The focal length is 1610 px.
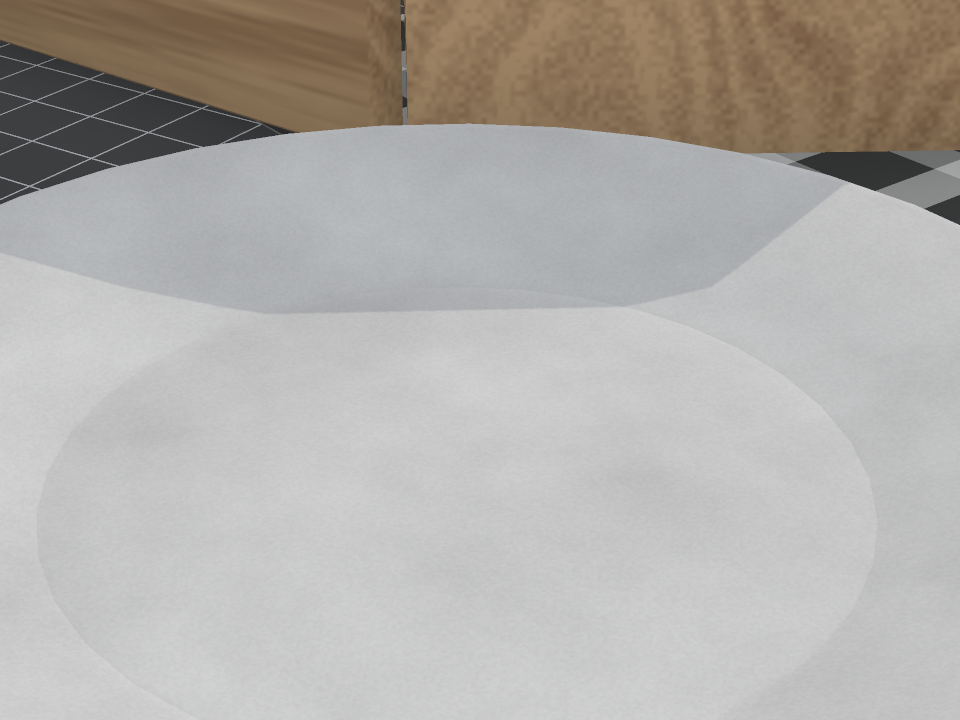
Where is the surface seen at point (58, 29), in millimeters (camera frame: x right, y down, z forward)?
(-130, -102, 495)

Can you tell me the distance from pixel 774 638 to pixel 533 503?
0.053 metres

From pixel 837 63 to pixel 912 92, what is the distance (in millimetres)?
23

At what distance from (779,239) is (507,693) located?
15.4 centimetres

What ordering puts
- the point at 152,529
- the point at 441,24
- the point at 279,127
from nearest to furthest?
the point at 152,529, the point at 441,24, the point at 279,127

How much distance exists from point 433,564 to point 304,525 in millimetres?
26

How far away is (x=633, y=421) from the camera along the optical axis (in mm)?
314

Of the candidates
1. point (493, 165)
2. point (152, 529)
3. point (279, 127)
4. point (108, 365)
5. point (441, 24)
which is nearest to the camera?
point (152, 529)

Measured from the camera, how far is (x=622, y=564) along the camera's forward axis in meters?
0.274

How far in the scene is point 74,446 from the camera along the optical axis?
30.6 centimetres

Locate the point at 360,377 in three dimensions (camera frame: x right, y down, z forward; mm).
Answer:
(-24, 4, 329)

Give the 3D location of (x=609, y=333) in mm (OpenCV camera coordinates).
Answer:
(28, -6, 345)

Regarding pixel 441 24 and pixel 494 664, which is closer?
pixel 494 664

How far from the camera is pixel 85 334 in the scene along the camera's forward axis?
0.335 meters

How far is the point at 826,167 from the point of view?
1.428ft

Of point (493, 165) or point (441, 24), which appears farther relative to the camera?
point (441, 24)

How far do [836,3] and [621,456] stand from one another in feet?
0.582

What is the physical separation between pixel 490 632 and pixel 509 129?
0.174 m

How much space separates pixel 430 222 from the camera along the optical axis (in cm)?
37.8

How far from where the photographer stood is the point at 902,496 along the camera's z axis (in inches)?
11.41

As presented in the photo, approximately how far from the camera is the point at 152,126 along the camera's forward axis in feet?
1.510

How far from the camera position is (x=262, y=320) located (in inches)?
13.76
